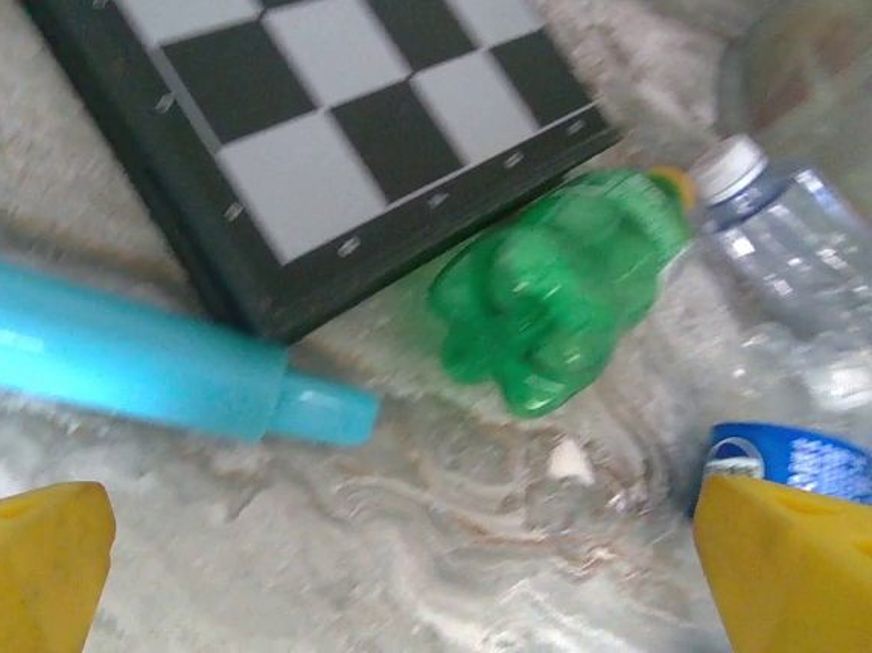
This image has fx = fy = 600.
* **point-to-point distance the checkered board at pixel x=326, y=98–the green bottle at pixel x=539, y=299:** 3.8 inches
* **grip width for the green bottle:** 2.3 inches
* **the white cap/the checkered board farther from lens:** the white cap
